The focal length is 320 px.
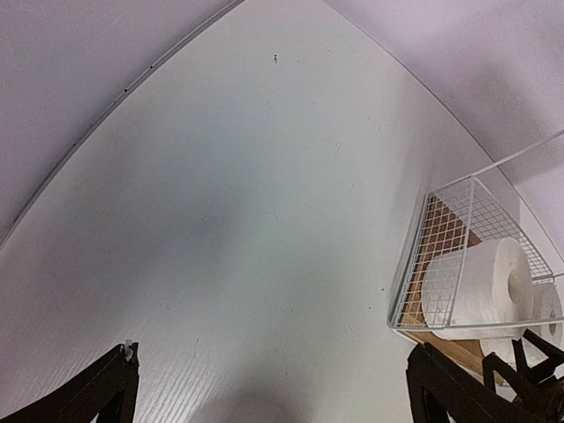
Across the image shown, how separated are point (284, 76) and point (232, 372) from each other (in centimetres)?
32.8

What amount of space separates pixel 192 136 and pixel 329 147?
0.512ft

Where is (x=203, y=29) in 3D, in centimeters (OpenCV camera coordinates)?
(-9.4, -22.0, 33.4)

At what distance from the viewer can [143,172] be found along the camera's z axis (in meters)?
0.267

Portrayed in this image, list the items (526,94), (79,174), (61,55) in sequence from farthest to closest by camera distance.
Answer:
(526,94), (79,174), (61,55)

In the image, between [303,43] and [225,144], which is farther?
[303,43]

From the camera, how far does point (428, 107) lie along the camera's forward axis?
0.480m

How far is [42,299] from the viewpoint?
0.203 metres

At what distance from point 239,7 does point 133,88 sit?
19.8 cm

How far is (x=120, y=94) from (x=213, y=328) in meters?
0.239

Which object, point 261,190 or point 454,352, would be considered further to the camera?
point 454,352

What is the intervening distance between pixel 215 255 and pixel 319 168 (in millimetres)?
149

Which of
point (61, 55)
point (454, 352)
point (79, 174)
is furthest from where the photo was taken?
point (454, 352)

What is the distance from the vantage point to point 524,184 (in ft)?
1.869

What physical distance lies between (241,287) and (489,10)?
522 mm

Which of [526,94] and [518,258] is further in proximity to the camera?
[526,94]

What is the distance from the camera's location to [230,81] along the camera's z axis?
1.080 ft

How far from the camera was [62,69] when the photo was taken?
17.6cm

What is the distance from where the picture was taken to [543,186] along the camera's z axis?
54.2 cm

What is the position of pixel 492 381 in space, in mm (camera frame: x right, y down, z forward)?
(203, 164, 231)

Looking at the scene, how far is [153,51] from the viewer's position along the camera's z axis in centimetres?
28.9

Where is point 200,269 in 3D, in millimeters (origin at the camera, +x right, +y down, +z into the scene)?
(-70, 51, 267)

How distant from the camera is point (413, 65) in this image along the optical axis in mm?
496
